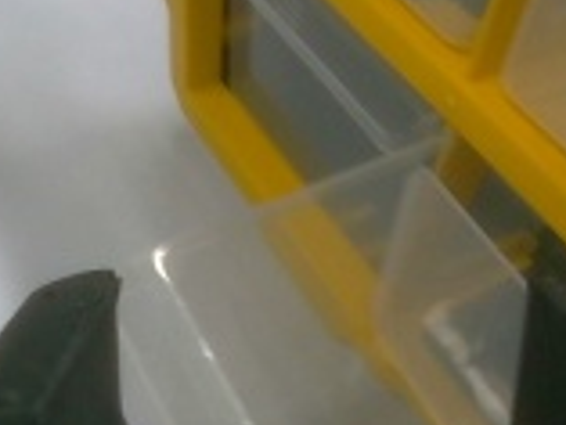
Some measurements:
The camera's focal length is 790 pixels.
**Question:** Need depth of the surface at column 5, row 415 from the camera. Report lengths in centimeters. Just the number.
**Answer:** 7

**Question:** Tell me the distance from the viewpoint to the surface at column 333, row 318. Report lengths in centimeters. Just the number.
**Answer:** 26

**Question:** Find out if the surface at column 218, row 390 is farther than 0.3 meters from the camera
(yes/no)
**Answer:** No

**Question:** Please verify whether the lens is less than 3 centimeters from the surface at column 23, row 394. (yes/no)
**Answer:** No

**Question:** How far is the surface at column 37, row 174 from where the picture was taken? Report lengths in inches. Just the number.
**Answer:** 12

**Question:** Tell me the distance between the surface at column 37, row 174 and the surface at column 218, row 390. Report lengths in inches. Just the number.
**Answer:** 8

